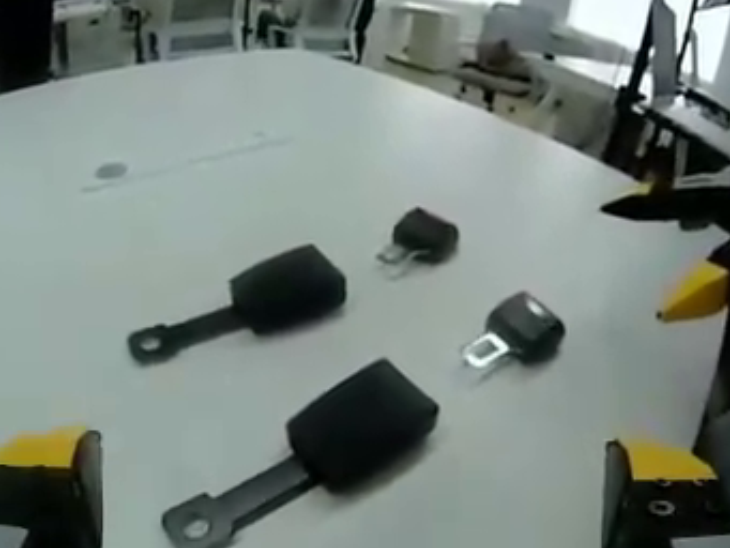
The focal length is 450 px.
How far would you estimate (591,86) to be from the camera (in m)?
1.765

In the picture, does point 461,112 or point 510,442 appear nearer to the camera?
point 510,442

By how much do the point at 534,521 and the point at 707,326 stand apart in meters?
0.313

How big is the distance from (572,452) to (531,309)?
0.115 meters

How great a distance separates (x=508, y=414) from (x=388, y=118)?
558 millimetres

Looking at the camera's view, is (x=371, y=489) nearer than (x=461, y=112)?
Yes

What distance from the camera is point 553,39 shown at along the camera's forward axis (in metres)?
3.250

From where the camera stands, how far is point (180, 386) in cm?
26.1

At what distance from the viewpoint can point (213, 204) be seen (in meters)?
0.430

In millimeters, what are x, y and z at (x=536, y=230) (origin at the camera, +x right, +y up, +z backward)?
(191, 46, -483)

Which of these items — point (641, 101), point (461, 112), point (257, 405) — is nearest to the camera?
point (257, 405)

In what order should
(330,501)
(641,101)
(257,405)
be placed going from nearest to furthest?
1. (330,501)
2. (257,405)
3. (641,101)

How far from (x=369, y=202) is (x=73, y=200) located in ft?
1.043

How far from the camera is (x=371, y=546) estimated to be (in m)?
0.201

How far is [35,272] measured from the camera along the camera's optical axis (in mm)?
308

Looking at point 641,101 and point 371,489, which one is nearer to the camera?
point 371,489

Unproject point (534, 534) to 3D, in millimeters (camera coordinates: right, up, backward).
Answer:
(94, -146, -211)

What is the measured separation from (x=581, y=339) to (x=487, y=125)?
0.546 metres

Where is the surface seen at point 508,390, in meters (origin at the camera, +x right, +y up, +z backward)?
(0.098, -0.081, -0.295)

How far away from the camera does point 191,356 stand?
0.281 meters

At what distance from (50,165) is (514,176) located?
24.10 inches

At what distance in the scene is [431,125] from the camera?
0.720 meters

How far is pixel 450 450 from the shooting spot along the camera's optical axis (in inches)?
10.00
